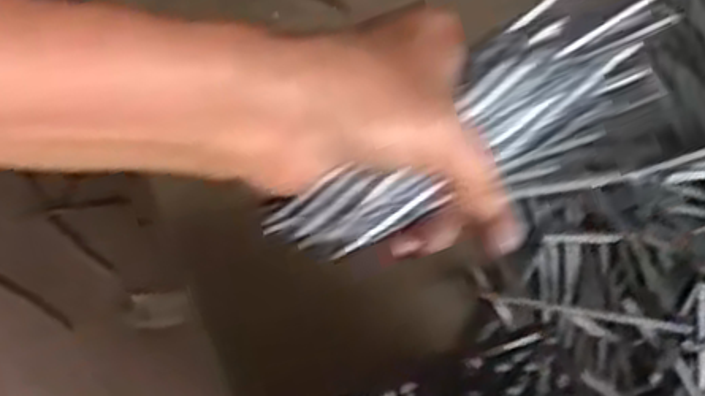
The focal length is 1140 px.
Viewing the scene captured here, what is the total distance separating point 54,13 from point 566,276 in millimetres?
305

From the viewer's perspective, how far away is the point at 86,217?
1.12 metres

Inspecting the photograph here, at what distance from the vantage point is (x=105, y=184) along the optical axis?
1.11m

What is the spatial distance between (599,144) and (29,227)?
78.9 cm

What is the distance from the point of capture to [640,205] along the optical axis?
1.881ft

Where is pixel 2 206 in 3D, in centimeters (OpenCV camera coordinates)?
(-33.7, 0.8, 109.8)

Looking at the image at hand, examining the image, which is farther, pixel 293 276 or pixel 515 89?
pixel 293 276

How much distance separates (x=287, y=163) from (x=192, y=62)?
53 mm

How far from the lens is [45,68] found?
14.00 inches

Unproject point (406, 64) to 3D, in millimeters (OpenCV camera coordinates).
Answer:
(19, -48, 409)

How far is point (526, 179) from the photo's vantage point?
444mm

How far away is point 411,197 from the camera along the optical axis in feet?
1.42

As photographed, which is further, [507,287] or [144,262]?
[144,262]

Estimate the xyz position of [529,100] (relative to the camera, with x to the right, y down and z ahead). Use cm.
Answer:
(6.7, -3.7, 43.0)

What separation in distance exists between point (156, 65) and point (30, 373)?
86.5cm

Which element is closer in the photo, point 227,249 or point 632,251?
point 632,251

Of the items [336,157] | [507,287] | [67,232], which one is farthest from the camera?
[67,232]

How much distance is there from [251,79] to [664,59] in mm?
330

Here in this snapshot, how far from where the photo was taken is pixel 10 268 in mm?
1126

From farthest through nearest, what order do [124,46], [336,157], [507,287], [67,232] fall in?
1. [67,232]
2. [507,287]
3. [336,157]
4. [124,46]

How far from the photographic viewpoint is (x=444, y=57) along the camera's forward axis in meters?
0.42

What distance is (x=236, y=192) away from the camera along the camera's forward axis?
1142mm

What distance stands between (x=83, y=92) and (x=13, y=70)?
2.3 cm
